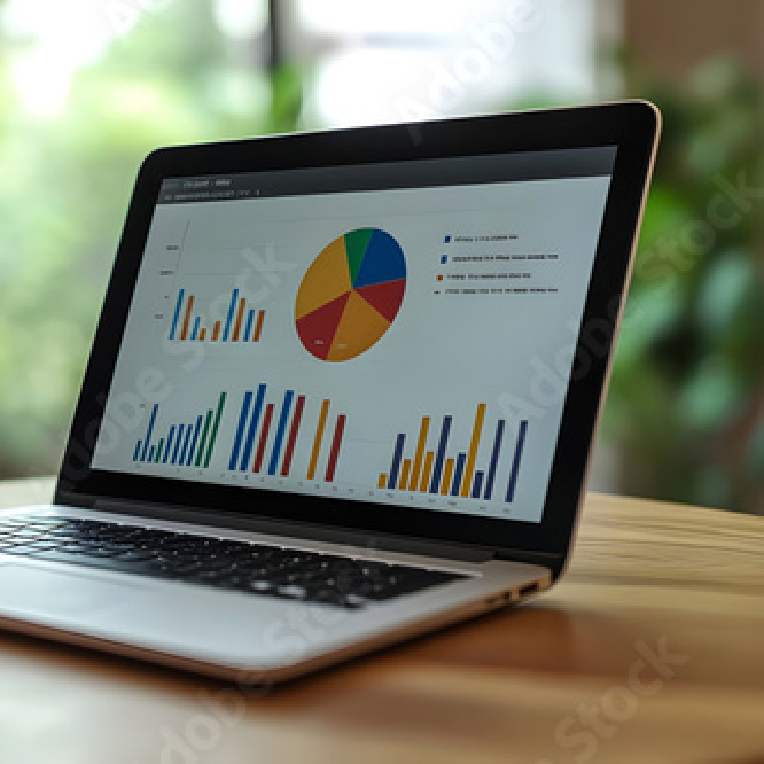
(1) What depth does the camera see point x=391, y=427 at (millimeters)?
Solution: 905
(2) What distance separates the laptop keyboard from the camera (millimeters)?
Solution: 853
(3) Let me know the depth of the trackpad. Use millimeters.
Solution: 803
(4) I need to know if the laptop at x=313, y=398 is closer than 400 mm to the camera.
Solution: Nope.
(5) depth from camera for point x=297, y=450
Use millimeters.
Solution: 938
(6) Looking at this photo, what's the depth of the laptop hinge (millimeters)?
Solution: 920
(7) which is deeper point x=577, y=363 or point x=193, y=264
Solution: point x=193, y=264
(8) Distance from the laptop at x=313, y=398 to the laptop screen at x=363, y=331 (millimeters)?
Solution: 43
